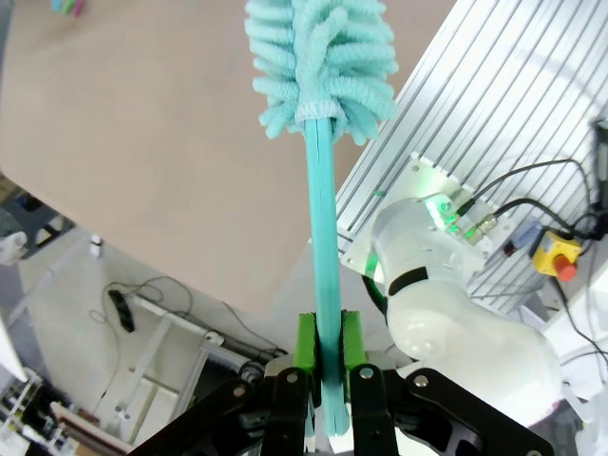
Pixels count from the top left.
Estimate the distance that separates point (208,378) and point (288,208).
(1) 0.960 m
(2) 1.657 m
2
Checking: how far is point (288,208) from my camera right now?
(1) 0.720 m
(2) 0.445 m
2
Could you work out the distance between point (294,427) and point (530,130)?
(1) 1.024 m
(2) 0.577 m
2
